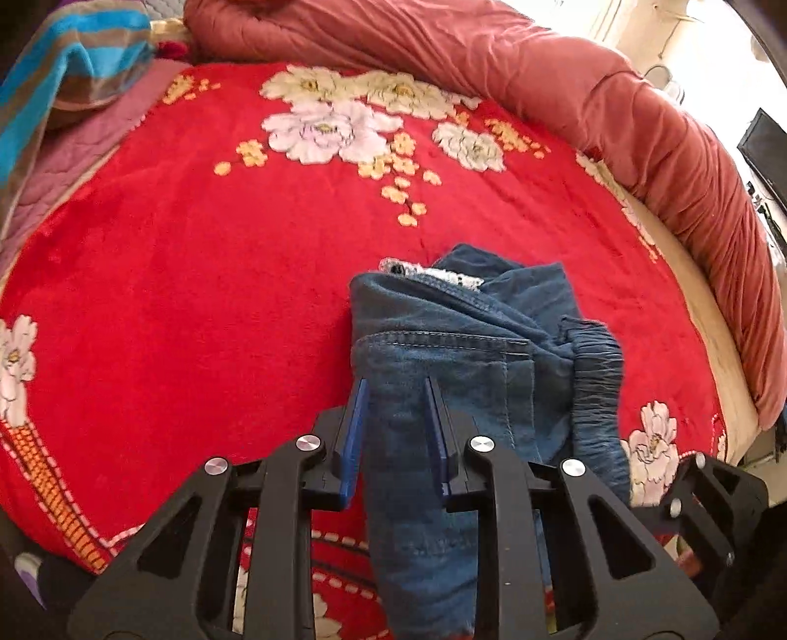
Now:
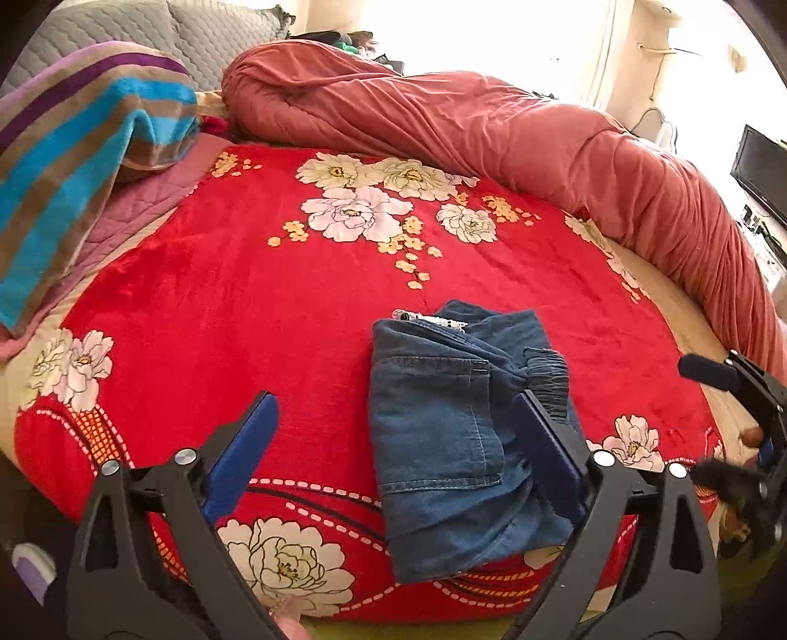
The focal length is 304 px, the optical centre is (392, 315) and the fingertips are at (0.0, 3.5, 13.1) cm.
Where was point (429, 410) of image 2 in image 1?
[447, 414]
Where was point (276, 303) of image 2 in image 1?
[224, 250]
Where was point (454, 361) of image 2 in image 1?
[482, 340]
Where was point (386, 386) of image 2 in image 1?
[383, 375]
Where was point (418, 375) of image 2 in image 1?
[430, 360]
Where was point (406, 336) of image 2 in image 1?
[405, 298]
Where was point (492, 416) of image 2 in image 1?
[535, 421]
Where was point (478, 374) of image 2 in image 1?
[517, 360]
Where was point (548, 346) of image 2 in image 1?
[578, 311]
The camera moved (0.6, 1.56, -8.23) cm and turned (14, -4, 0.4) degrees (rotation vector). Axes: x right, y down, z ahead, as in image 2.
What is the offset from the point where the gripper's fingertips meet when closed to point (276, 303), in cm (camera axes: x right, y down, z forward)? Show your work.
In image 1: (224, 250)
Lens distortion: too large to triangulate
Depth by eye: about 28.9 cm
Right of the camera: about -11.7 cm
Down from the camera: about -1.2 cm
From the fingertips = (right, down, depth) - fingertips = (-11.7, -1.2, 28.9) - (0.0, 3.5, 13.1) = (-11.7, -4.7, 15.8) cm
Between the fingers? no
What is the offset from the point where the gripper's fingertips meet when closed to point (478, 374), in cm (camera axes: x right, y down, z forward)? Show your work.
In image 1: (517, 360)
Lens distortion: small
With the camera's turn undone = (517, 360) rotated by (-14, 4, -0.4) degrees = (553, 442)
Shift in x = 553 - 478 = 75 px
Pixels from centre = 553 - 392 = 161 px
Depth = (focal length * move right - pixels from centre * move ahead) / shift = (304 * 0.6 - 161 * (-8.23)) / 75 = (182.4 - (-1325.03)) / 75 = 1507.43 / 75 = 20.1 cm
Right of the camera: about 5.9 cm
Down from the camera: about 4.1 cm
From the fingertips = (right, down, depth) - fingertips = (5.9, 4.1, 20.1) - (0.0, 3.5, 13.1) = (5.9, 0.6, 7.0) cm
Between the fingers? no
